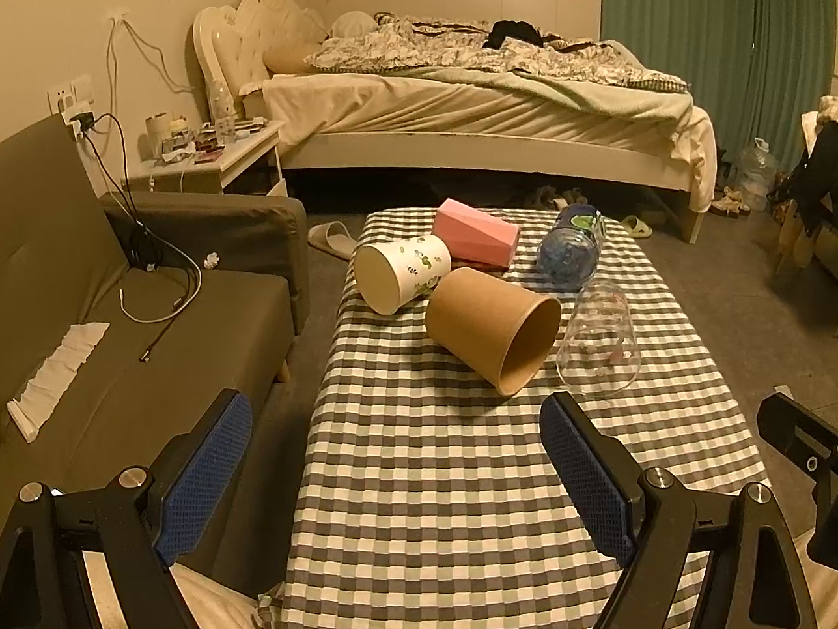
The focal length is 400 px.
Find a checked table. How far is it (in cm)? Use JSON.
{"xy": [443, 525], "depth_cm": 23.6}
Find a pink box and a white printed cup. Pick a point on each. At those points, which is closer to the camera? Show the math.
Pink box: pixel (475, 233), depth ≈ 45.1 cm
White printed cup: pixel (400, 270), depth ≈ 37.3 cm
Comparison: 37.3 < 45.1
Answer: white printed cup
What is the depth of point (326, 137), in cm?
143.8
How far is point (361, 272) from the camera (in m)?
0.405
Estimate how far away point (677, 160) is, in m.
1.284
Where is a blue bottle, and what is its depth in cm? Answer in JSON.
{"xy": [570, 248], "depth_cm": 41.3}
